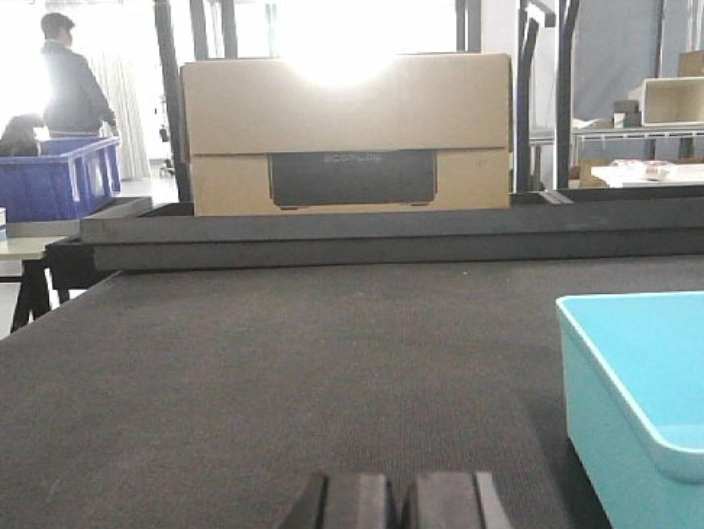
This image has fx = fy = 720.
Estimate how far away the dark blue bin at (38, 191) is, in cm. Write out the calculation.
Physical size ≈ 14.1 cm
Edges: (36, 157), (40, 222)
Apparent size = √((40 − 36)² + (222 − 157)²) = 65 px
Distance from the camera = focal length × physical size / apparent size = 720 × 14.1 / 65 = 156.2 cm
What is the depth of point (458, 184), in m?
1.045
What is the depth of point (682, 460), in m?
0.282
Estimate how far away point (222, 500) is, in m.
0.445
